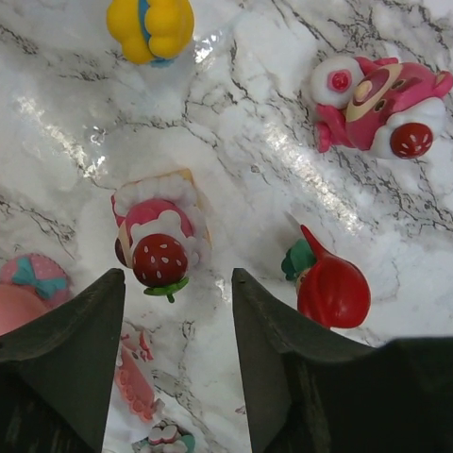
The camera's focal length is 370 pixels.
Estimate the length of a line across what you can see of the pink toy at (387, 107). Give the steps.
Real span ≈ 5.2 cm
Edges: (317, 105), (444, 110)
Span in pixels = sqrt((444 - 317)^2 + (110 - 105)^2) = 127 px
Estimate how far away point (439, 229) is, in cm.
20.1
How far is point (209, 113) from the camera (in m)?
0.186
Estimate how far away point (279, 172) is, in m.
0.194
